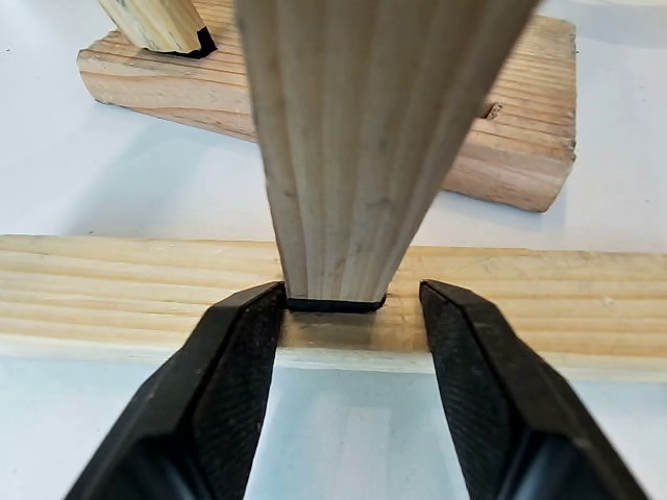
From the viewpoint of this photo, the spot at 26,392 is 11.2 centimeters away.
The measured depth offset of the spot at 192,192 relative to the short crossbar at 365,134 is 11.8 centimeters.
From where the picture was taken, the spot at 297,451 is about 10.5 centimeters away.
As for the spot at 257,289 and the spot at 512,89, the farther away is the spot at 512,89.
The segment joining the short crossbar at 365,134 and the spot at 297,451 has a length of 10.1 centimeters.
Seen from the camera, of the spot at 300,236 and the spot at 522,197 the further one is the spot at 522,197.
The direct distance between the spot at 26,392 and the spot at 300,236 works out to 12.6 centimeters.
